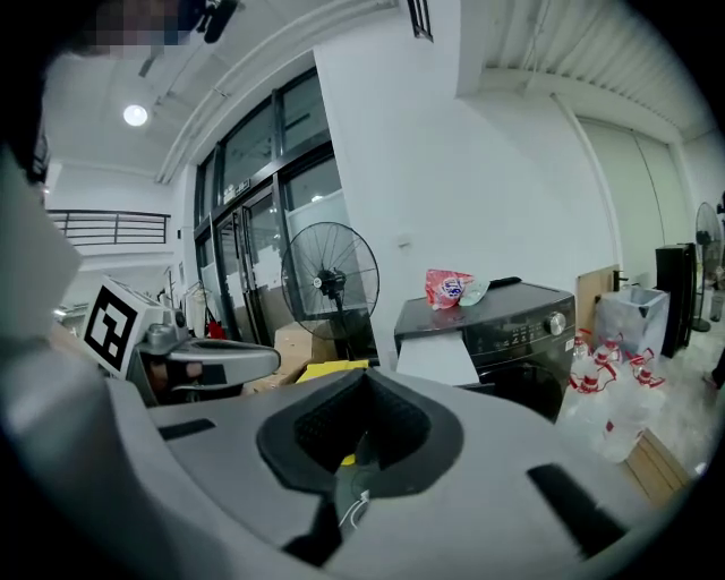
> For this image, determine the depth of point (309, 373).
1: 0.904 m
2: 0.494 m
1
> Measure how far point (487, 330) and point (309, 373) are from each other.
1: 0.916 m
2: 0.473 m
1
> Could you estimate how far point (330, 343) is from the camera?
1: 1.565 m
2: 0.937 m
1
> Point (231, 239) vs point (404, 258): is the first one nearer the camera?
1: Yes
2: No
2
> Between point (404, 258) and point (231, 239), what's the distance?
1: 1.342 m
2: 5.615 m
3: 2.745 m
3
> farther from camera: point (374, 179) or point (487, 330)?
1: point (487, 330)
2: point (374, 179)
2
